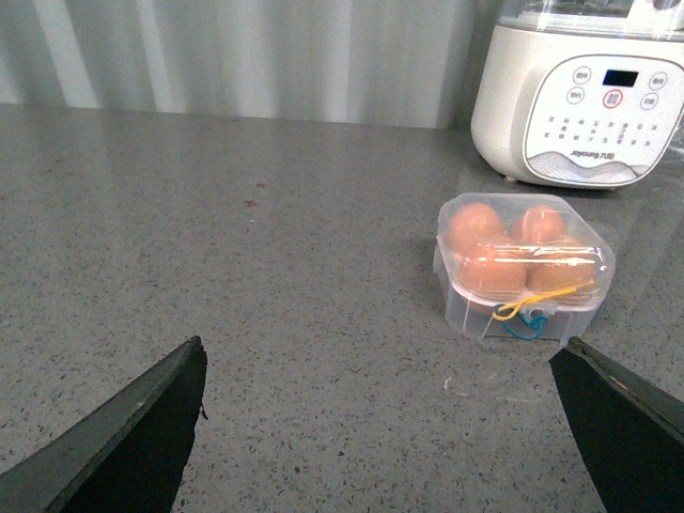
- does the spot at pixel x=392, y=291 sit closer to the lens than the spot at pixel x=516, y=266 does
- No
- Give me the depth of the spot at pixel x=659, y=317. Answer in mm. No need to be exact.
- About 308 millimetres from the camera.
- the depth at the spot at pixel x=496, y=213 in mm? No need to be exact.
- Estimated at 305 millimetres.
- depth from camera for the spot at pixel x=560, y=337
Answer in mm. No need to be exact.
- Roughly 279 millimetres.
